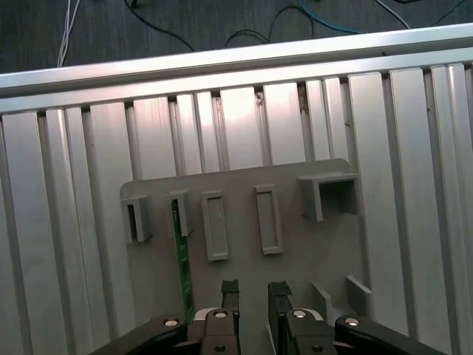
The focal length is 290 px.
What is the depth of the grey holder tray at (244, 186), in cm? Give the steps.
Real size ≈ 20.8 cm
Edge pixels: (130, 275), (359, 250)
Size in the image = sqrt((359 - 130)^2 + (275 - 250)^2) = 230 px
Depth = focal length * real size / size in the image = 290 * 20.8 / 230 = 26.2 cm
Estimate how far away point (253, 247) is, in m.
0.26
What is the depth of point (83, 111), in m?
0.27
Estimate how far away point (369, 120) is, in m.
0.27
